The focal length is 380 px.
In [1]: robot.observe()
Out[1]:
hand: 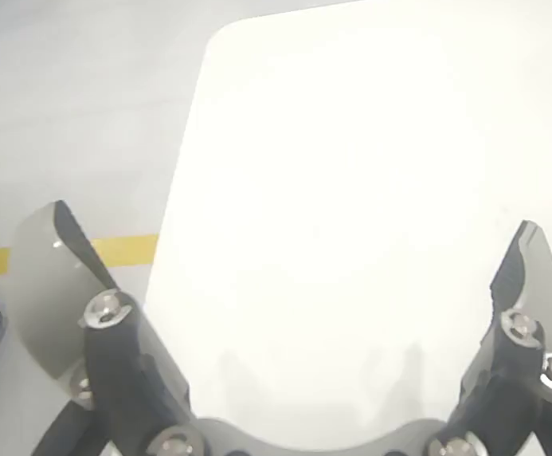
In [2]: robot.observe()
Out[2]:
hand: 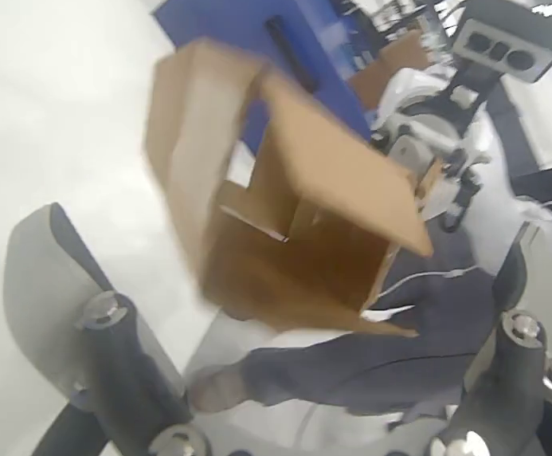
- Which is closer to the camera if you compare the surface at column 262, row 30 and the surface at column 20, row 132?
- Of the surface at column 262, row 30 and the surface at column 20, row 132, nearest the camera position is the surface at column 20, row 132.
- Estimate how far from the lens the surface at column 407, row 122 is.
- The z-distance from the camera to the surface at column 407, row 122 is 28.0 cm.
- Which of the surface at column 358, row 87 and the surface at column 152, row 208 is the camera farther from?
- Out of the surface at column 358, row 87 and the surface at column 152, row 208, the one further from the camera is the surface at column 358, row 87.
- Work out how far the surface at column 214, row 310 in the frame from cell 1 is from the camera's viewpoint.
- The surface at column 214, row 310 in the frame from cell 1 appears at a camera distance of 31.4 cm.
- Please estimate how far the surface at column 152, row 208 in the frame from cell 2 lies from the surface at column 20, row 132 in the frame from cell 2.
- The direct distance between the surface at column 152, row 208 in the frame from cell 2 and the surface at column 20, row 132 in the frame from cell 2 works out to 14.4 cm.
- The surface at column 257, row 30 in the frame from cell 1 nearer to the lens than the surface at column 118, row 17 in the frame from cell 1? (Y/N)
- Y.
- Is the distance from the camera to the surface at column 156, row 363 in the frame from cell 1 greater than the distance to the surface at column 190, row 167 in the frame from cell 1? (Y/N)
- N.
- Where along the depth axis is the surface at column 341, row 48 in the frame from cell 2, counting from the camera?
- From where the picture was taken, the surface at column 341, row 48 in the frame from cell 2 is about 87.4 cm away.
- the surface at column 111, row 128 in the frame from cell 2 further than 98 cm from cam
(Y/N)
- N.
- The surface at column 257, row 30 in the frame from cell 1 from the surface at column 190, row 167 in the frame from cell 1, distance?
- The real-world distance between the surface at column 257, row 30 in the frame from cell 1 and the surface at column 190, row 167 in the frame from cell 1 is approximately 23.3 cm.
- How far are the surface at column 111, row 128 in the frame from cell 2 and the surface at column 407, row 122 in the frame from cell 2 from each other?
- As the crow flies, the surface at column 111, row 128 in the frame from cell 2 to the surface at column 407, row 122 in the frame from cell 2 is 33.8 cm.
